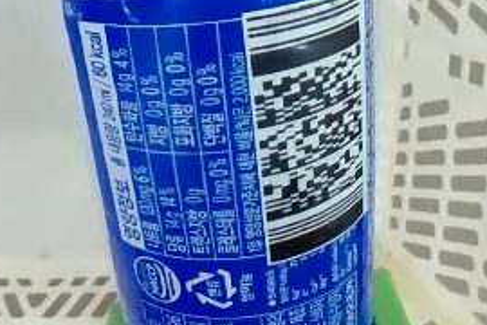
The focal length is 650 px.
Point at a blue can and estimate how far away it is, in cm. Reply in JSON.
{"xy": [222, 217], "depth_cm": 9.6}
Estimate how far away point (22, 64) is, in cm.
31.6
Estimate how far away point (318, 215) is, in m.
0.100
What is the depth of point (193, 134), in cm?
9.1
